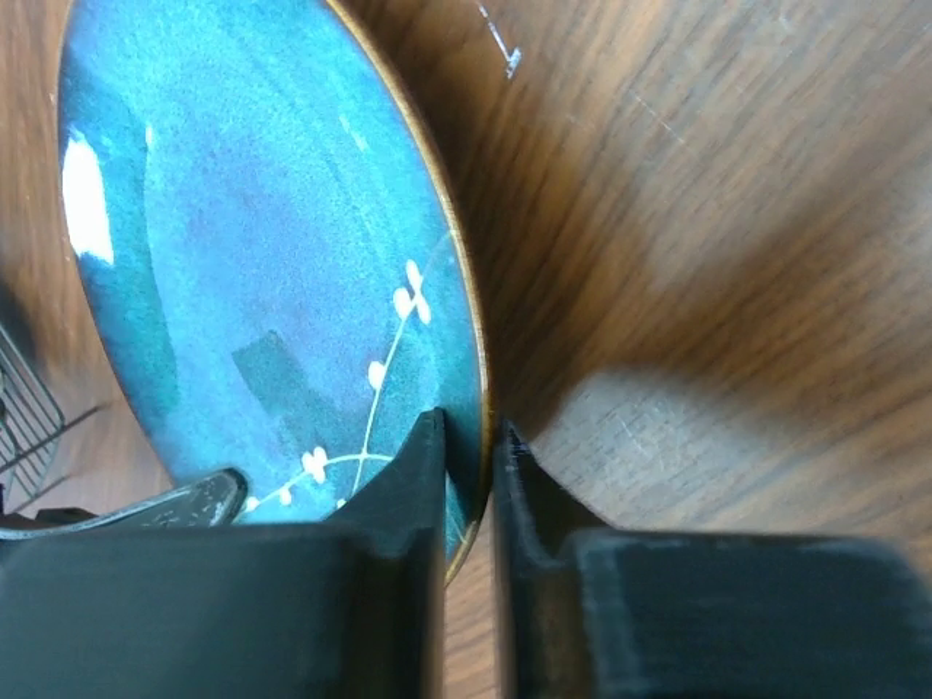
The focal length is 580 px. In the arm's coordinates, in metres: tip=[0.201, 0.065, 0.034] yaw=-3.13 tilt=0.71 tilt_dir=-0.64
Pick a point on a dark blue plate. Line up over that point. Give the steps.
Dark blue plate: pixel (264, 229)
Spot straight below the gripper: (521, 387)
Offset right in the picture ≈ -0.085 m
Offset up in the picture ≈ 0.039 m
Picture right, in the arm's axes = (cos(yaw), sin(yaw)) = (cos(-3.13), sin(-3.13)) = (-1.000, -0.012)
Picture up, in the arm's axes = (-sin(yaw), cos(yaw)) = (0.012, -1.000)
Move = offset right × picture right + offset up × picture up = -0.085 × (-1.000, -0.012) + 0.039 × (0.012, -1.000) = (0.085, -0.038) m
Target = tip + move = (0.201, 0.065) + (0.085, -0.038) = (0.286, 0.027) m
Distance to move = √(0.085² + (-0.038)²) = 0.093 m
Already lined up (within 0.02 m)? 0.093 ≥ 0.02, so no
